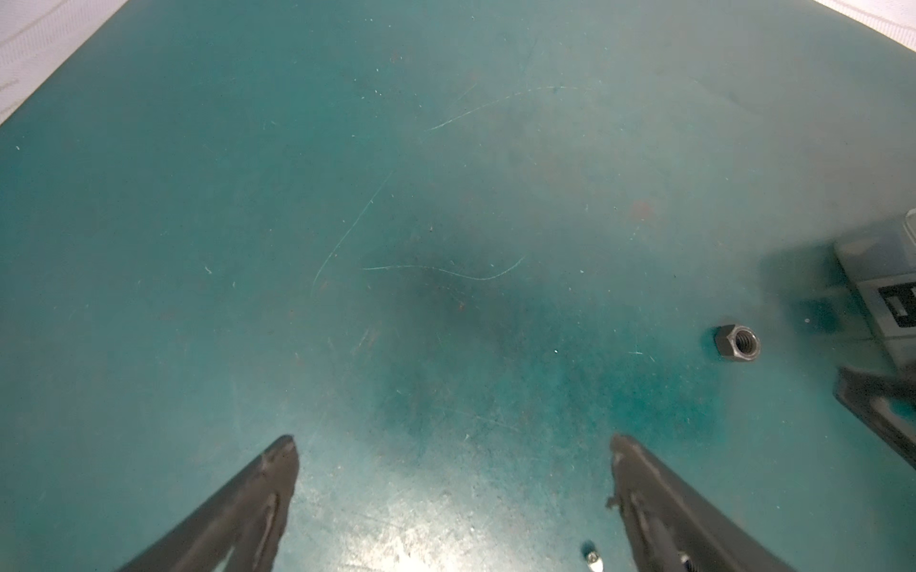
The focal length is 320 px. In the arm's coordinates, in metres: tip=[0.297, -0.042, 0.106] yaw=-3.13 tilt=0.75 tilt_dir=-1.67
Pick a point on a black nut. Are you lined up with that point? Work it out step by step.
Black nut: pixel (736, 340)
Going straight down, the gripper lands at: (434, 419)
Error right in the image: about 0.200 m
Error up in the image: about 0.044 m
Image right, in the arm's axes = (cos(yaw), sin(yaw)) = (cos(-3.13), sin(-3.13)) = (-1.000, -0.012)
Image up, in the arm's axes = (-sin(yaw), cos(yaw)) = (0.012, -1.000)
Move = error right * image right + error up * image up = 0.200 * (-1.000, -0.012) + 0.044 * (0.012, -1.000) = (-0.199, -0.046) m
Goal = tip + move = (0.297, -0.042) + (-0.199, -0.046) = (0.098, -0.088) m
Length of the move = sqrt((-0.199)^2 + (-0.046)^2) = 0.204 m
Lined up (within 0.02 m)? 0.204 >= 0.02, so no
